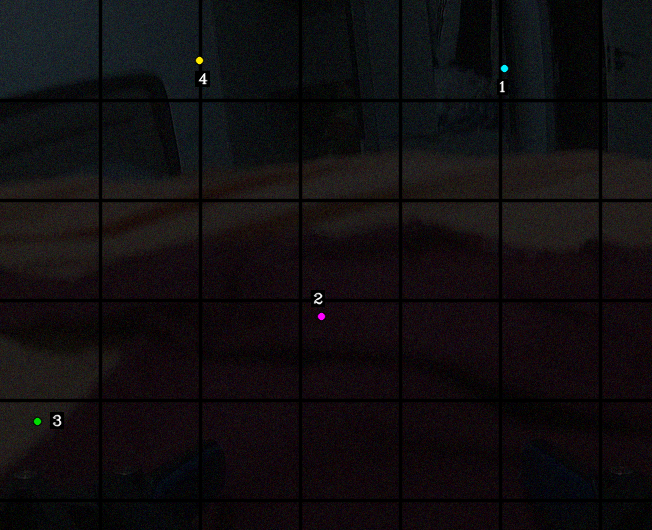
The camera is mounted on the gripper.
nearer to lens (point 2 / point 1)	Point 2.
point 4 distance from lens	256 centimeters.
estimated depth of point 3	22 centimeters.
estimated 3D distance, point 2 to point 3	19 centimeters.
